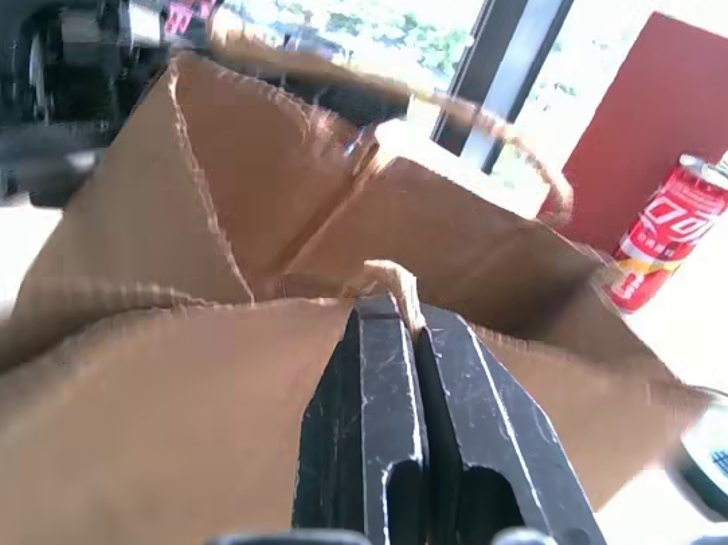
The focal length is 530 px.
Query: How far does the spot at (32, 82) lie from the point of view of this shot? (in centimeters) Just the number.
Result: 15.3
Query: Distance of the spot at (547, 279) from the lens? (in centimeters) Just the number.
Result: 22.2
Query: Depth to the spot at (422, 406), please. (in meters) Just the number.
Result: 0.071
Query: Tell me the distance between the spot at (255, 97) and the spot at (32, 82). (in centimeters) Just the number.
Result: 6.7
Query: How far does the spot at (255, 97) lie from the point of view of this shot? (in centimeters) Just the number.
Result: 15.4
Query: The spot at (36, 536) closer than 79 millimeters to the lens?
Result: no
